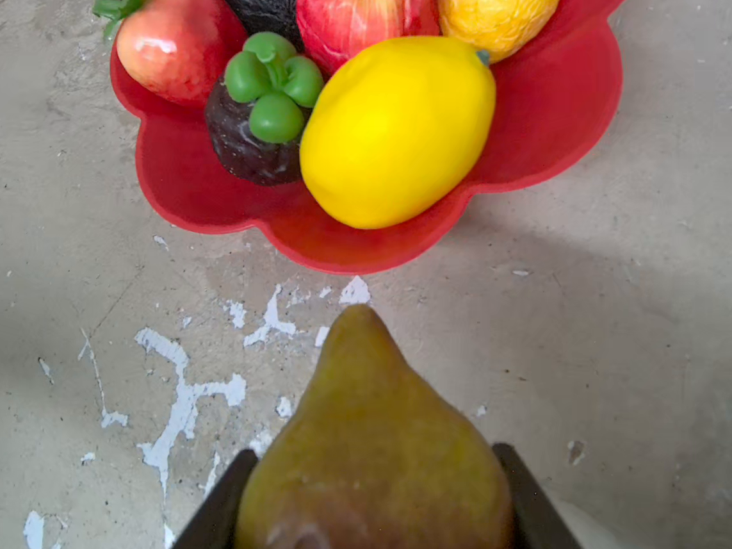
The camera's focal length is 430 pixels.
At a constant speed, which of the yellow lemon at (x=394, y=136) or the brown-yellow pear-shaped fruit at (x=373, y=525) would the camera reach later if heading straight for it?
the yellow lemon
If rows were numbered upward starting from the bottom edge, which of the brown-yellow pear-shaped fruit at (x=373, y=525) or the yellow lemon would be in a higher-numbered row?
the yellow lemon
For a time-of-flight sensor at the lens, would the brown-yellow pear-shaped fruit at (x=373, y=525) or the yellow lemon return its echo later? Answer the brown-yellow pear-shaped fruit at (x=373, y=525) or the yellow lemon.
the yellow lemon
